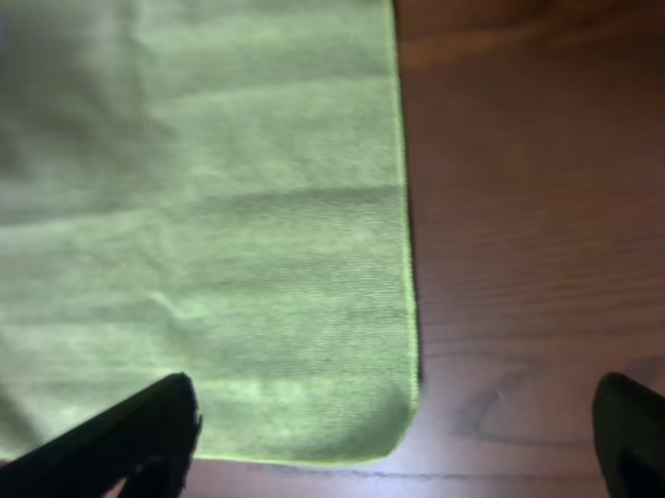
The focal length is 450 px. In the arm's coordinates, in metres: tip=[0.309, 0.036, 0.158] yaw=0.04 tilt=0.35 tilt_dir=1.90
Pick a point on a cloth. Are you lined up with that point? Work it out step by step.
Cloth: at (178, 206)
Spot straight below the gripper: (420, 280)
Gap right in the image ~ -0.150 m
Gap up in the image ~ 0.043 m
Image right, in the arm's axes = (cos(yaw), sin(yaw)) = (cos(0.04), sin(0.04)) = (0.999, 0.040)
Image up, in the arm's axes = (-sin(yaw), cos(yaw)) = (-0.040, 0.999)
Move = gap right * image right + gap up * image up = -0.150 * (0.999, 0.040) + 0.043 * (-0.040, 0.999) = (-0.152, 0.037) m
Goal = tip + move = (0.309, 0.036) + (-0.152, 0.037) = (0.157, 0.073) m
Distance to move = sqrt((-0.152)**2 + 0.037**2) = 0.156 m
Lined up (within 0.02 m)? 0.156 >= 0.02, so no
